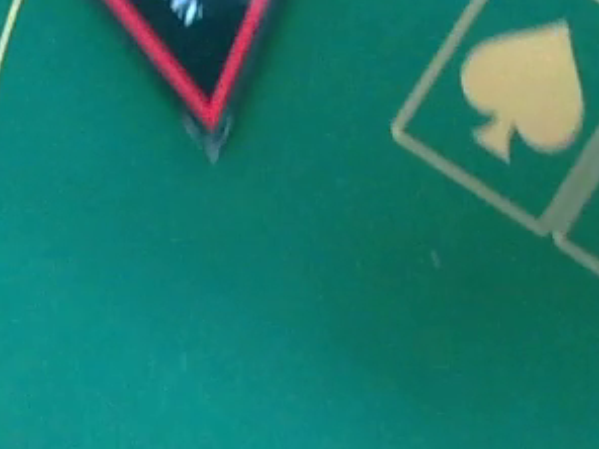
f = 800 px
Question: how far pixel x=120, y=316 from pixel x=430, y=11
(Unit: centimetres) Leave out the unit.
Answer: 10.0

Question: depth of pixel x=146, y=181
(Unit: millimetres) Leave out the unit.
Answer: 181

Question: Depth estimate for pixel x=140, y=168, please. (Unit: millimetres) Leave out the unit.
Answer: 182

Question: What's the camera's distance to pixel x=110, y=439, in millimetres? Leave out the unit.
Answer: 173

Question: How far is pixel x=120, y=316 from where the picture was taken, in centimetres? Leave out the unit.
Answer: 17.7

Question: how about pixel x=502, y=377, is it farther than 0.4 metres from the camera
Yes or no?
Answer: No.

